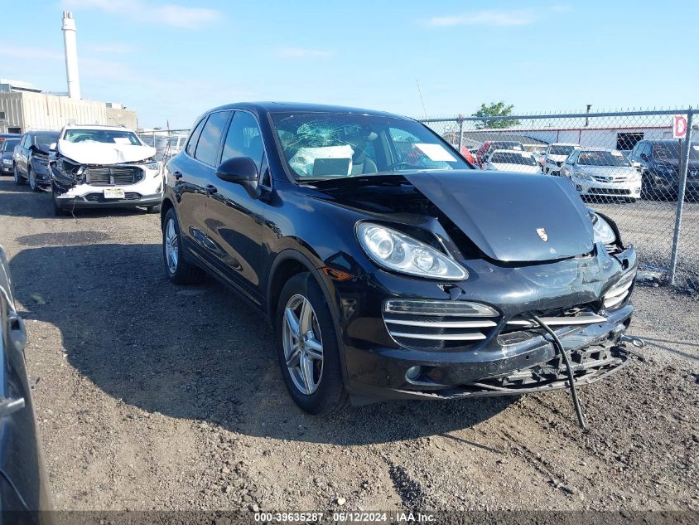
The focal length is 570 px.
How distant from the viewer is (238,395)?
3540mm

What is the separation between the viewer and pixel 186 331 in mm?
4612

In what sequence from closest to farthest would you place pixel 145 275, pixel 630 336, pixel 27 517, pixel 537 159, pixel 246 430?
1. pixel 27 517
2. pixel 246 430
3. pixel 630 336
4. pixel 145 275
5. pixel 537 159

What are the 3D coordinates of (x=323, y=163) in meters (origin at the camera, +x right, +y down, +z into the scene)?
(-0.18, -0.67, 3.84)

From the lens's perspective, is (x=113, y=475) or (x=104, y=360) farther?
(x=104, y=360)

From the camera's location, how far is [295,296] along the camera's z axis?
127 inches

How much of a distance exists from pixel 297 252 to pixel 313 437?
101 centimetres

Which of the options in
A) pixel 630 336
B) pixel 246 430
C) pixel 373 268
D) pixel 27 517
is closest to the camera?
pixel 27 517

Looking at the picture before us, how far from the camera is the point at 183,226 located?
17.6 feet

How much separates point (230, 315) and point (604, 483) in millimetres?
3279

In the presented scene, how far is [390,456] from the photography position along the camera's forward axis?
291 cm

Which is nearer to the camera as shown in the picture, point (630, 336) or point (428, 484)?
point (428, 484)

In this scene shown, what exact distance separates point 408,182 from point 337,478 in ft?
5.13

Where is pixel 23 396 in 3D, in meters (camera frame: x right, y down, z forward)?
(-0.99, 0.41, 1.73)

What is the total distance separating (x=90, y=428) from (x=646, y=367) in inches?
144

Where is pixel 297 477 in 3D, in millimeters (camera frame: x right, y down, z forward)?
(-250, 1036, 2734)

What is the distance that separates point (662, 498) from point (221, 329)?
3271 millimetres

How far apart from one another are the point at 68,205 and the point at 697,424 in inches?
397

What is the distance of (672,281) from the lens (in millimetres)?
6159

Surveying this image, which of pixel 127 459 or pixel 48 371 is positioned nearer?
pixel 127 459

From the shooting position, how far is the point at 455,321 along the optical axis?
261 centimetres

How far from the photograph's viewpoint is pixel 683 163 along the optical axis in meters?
6.07

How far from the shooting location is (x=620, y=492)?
2.62 metres
